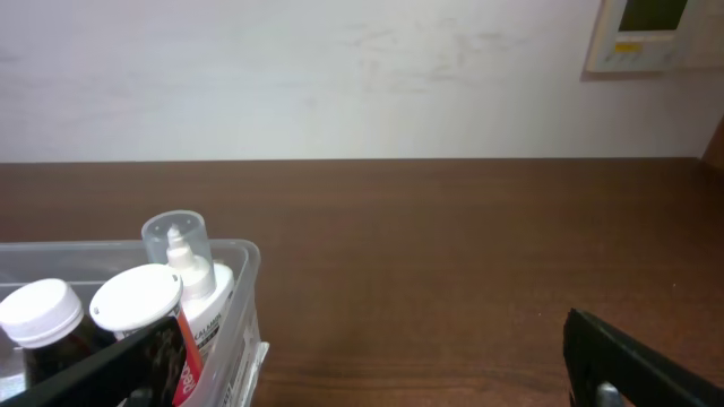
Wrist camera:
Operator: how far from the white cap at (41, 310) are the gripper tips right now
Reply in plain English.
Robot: Right now, the white cap at (41, 310) is 17.8 cm from the gripper tips.
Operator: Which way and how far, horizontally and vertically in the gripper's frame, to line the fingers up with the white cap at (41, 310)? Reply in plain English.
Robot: The sideways and vertical offset from the gripper's axis to the white cap at (41, 310) is 15.7 cm left and 5.2 cm down.
